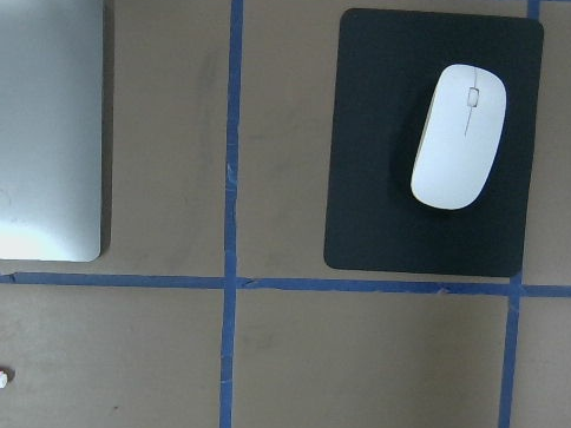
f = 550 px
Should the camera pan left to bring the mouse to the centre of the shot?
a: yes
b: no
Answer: b
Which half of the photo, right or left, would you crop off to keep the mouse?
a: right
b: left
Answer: b
